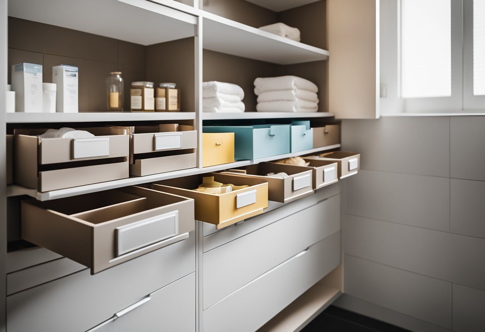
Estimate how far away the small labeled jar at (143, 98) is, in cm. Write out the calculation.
Edges: (142, 81), (142, 111)
Actual size ≈ 10.8 cm
Size in the image = 111 - 81 = 30 px
Focal length ≈ 360 px
Depth = focal length · actual size / size in the image = 360 · 10.8 / 30 = 129.6 cm
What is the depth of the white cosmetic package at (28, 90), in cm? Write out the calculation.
Edges: (27, 62), (27, 112)
Actual size ≈ 12.7 cm
Size in the image = 112 - 62 = 50 px
Depth = focal length · actual size / size in the image = 360 · 12.7 / 50 = 91.4 cm
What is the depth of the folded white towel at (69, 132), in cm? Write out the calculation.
Edges: (39, 135), (94, 136)
Actual size ≈ 14.9 cm
Size in the image = √((94 - 39)² + (136 - 135)²) = 55 px
Depth = focal length · actual size / size in the image = 360 · 14.9 / 55 = 97.5 cm
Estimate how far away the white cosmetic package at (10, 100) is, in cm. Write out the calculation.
Edges: (10, 84), (10, 112)
Actual size ≈ 6.8 cm
Size in the image = 112 - 84 = 28 px
Depth = focal length · actual size / size in the image = 360 · 6.8 / 28 = 87.4 cm
